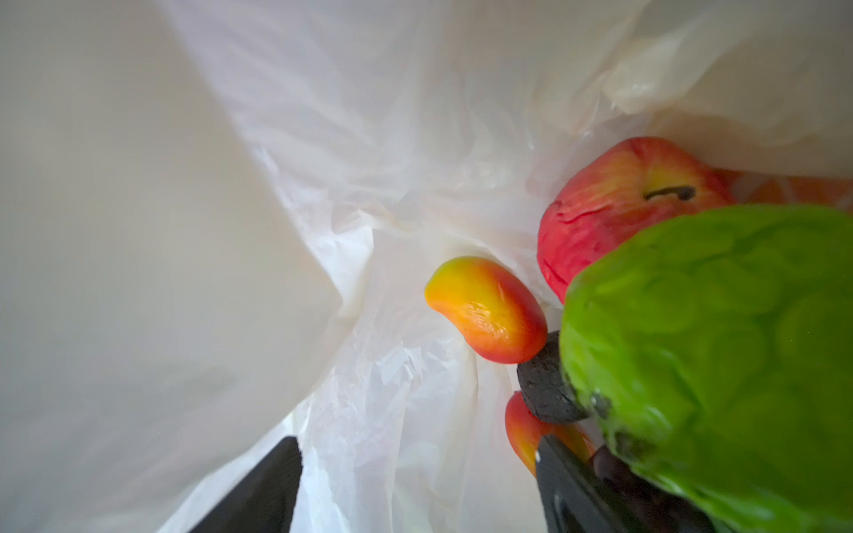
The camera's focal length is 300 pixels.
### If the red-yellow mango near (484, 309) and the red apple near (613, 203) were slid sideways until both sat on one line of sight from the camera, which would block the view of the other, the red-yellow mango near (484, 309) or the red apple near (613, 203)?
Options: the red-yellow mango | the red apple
the red apple

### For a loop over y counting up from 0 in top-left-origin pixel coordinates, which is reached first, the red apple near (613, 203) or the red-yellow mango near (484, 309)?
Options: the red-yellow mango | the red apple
the red apple

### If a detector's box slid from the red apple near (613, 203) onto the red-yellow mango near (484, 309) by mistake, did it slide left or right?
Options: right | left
left

